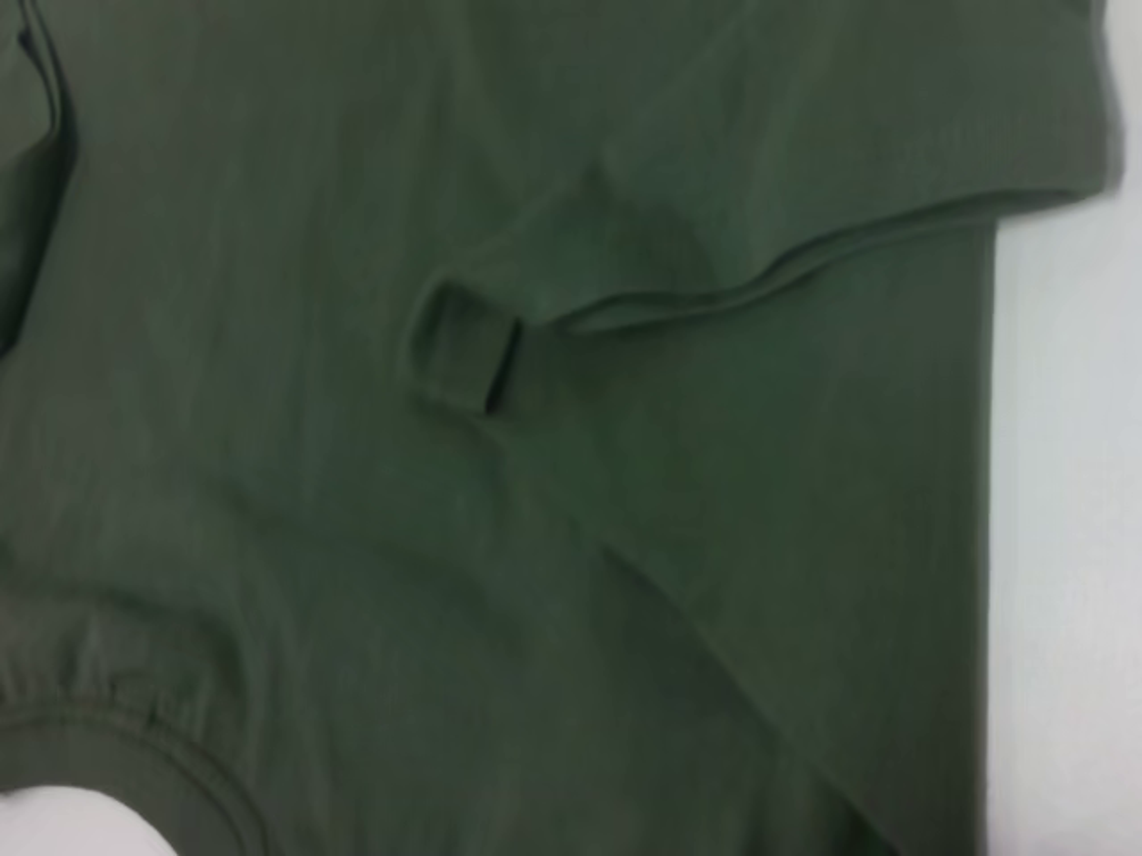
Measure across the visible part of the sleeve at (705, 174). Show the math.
True size ≈ 15.5 cm
Edges: (438, 271), (1095, 34)
Apparent size = √((1095 - 438)² + (271 - 34)²) = 698 px
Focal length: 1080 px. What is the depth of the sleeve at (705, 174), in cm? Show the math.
Distance from the camera = focal length × true size / apparent size = 1080 × 15.5 / 698 = 24.0 cm
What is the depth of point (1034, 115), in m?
0.20
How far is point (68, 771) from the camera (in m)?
0.34
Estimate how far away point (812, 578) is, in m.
0.22
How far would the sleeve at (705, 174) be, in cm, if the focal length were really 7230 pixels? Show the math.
Distance from the camera = focal length × true size / apparent size = 7230 × 15.5 / 698 = 160.6 cm
